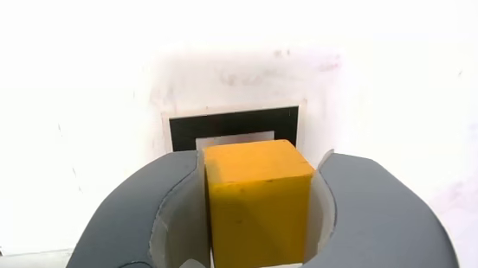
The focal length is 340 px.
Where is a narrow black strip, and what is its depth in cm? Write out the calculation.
Position in the image: (280, 120)
Endpoints: (171, 132), (297, 126)
Size in pixels = sqrt((297 - 171)^2 + (132 - 126)^2) = 126 px
Real size ≈ 9.8 cm
Distance = focal length * real size / size in pixels = 340 * 9.8 / 126 = 26.4 cm
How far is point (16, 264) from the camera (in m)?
0.301
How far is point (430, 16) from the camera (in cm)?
23.1
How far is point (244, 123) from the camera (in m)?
0.257
